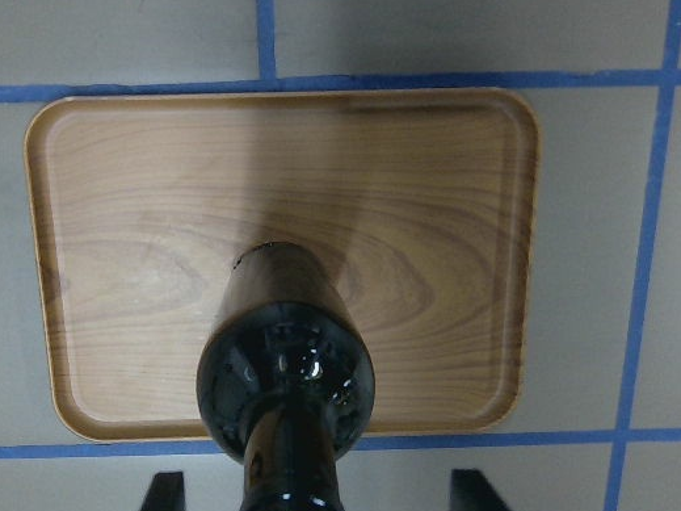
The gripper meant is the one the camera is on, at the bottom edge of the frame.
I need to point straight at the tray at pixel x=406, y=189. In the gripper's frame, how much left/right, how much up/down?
7.3 cm to the right, 9.1 cm up
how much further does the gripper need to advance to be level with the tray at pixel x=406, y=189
About 22.8 cm
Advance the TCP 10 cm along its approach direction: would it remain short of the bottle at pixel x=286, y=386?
Nope
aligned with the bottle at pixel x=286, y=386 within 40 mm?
Yep
